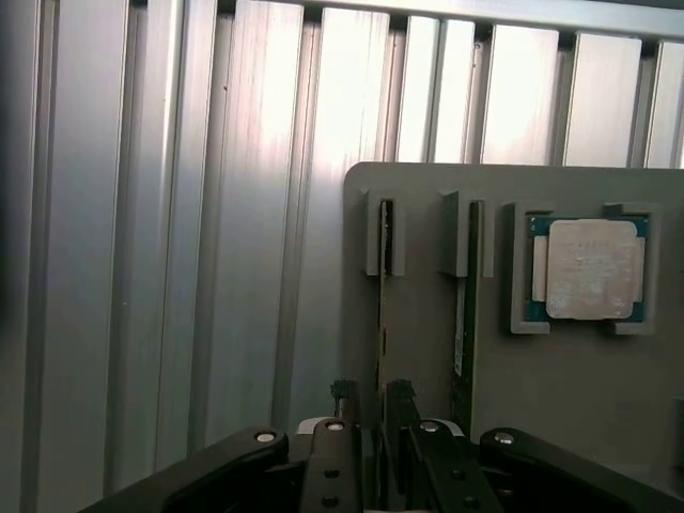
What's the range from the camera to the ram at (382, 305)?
16.3 cm
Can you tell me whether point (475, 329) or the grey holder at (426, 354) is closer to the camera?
Point (475, 329)
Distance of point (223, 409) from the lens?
20.2 cm
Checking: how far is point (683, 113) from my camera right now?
19.9 cm
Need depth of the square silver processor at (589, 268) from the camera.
18.0 cm
